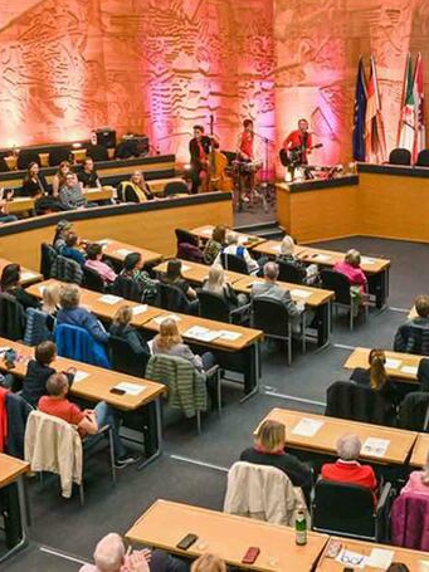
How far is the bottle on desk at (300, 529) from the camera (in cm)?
523.0
